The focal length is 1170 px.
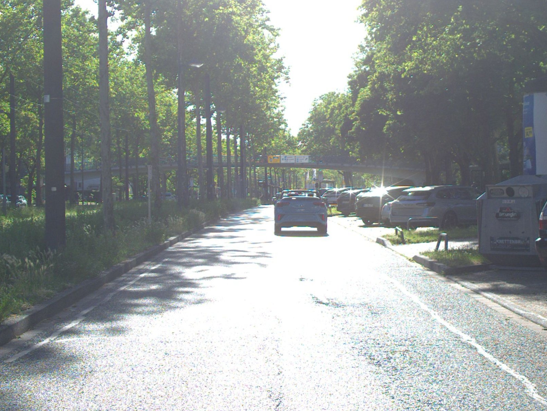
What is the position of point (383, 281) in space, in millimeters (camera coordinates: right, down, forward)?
(1827, 1260, 19583)

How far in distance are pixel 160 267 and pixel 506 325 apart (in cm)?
1008

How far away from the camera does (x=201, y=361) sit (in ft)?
34.5

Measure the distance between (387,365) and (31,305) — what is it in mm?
4842

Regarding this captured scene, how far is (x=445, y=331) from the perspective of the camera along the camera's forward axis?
12797mm

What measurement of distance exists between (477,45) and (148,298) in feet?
113

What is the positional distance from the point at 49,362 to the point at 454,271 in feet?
36.8

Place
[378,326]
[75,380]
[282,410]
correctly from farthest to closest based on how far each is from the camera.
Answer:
[378,326], [75,380], [282,410]

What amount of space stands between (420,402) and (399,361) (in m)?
2.06

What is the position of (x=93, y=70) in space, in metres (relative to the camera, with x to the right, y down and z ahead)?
(-11.56, -8.58, 75.40)

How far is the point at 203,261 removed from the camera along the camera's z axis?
24906mm

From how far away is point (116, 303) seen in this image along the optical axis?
50.9 ft

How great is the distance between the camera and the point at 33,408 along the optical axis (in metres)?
8.22

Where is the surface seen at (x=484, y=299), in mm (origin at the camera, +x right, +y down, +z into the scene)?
(3022, 1335, 16785)

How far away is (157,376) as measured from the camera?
9764mm

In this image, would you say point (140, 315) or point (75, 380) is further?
point (140, 315)

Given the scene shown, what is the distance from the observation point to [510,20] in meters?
40.0

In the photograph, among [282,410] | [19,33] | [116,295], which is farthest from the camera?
[19,33]

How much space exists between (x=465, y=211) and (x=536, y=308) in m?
21.5

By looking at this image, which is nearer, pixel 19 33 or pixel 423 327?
pixel 423 327

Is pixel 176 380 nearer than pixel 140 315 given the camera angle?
Yes

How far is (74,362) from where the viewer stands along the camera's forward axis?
34.0ft

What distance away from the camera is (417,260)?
1002 inches
